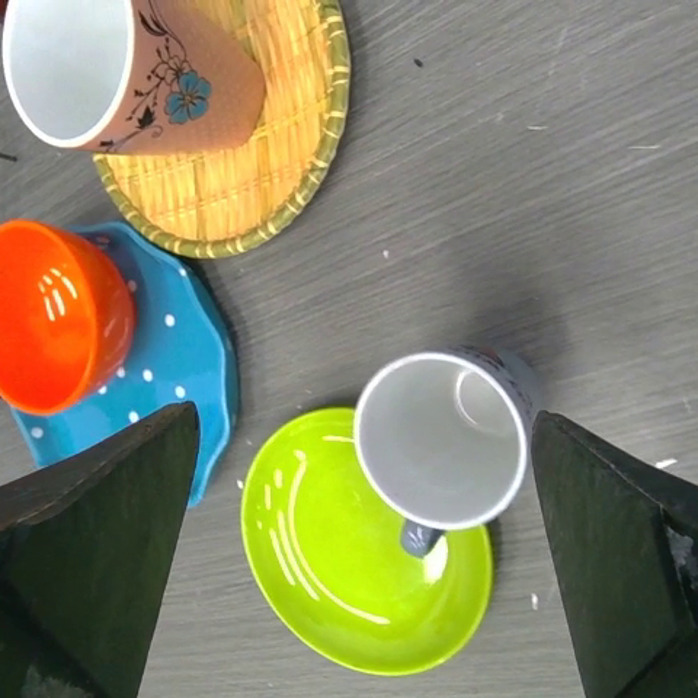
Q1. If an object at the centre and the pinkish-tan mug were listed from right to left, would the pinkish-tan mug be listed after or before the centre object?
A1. After.

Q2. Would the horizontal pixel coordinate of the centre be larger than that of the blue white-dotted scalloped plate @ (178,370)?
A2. Yes.

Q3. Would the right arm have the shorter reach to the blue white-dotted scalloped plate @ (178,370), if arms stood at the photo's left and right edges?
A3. No.

